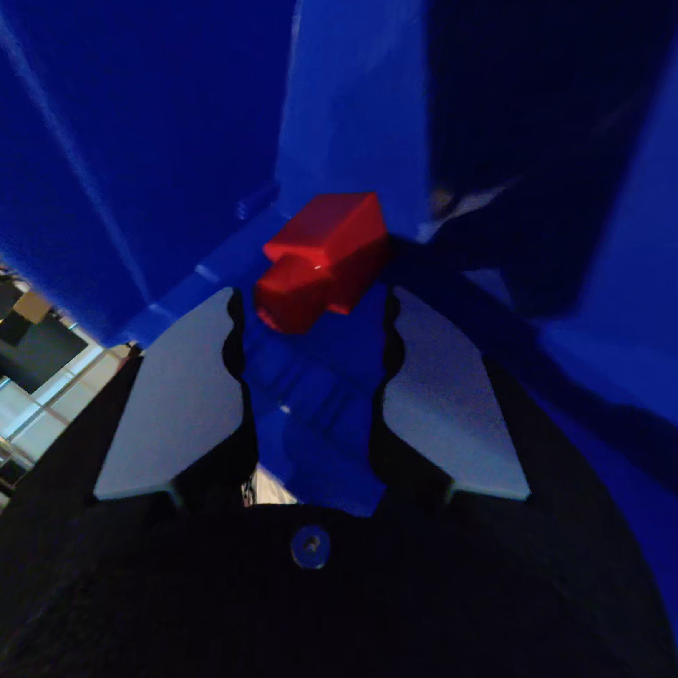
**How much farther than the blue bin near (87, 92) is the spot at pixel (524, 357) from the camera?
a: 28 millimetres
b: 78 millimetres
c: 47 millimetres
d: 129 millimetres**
b

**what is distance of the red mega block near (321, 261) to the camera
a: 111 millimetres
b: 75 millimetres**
a

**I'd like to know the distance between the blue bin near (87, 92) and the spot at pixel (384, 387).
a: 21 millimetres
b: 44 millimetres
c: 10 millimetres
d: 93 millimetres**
d

